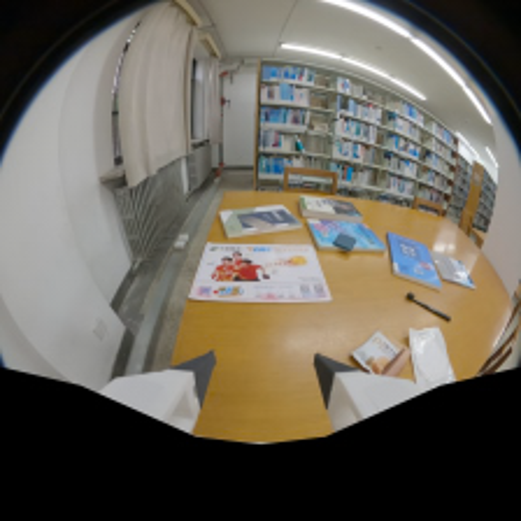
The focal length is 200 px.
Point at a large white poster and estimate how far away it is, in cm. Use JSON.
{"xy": [226, 273], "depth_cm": 50.1}
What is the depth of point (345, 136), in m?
2.067
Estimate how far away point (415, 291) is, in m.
0.456
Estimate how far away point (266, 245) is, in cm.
61.0
